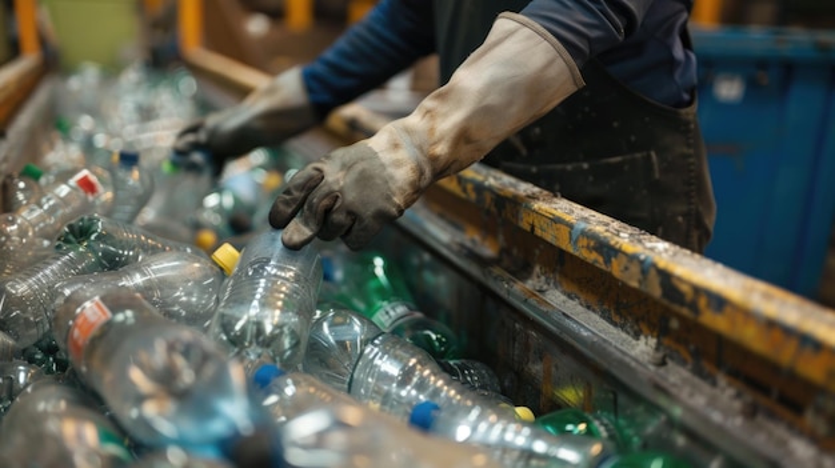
* **the bottle label located at (86, 327) to pixel (243, 299) dist (mm):** 191
* **depth of the gray work glove located at (430, 139) (mm):** 1124
* **measured distance the gray work glove located at (430, 139) to the crushed plastic bottle located at (152, 372) (mm):** 370
* **nearest to cam (the crushed plastic bottle located at (152, 372)|the green plastic bottle located at (387, 302)):** crushed plastic bottle
* **3D dist the plastic bottle located at (383, 368) to the green plastic bottle located at (387, 302) (mm):** 213
* **camera range to pixel (210, 148) (mm):** 1715
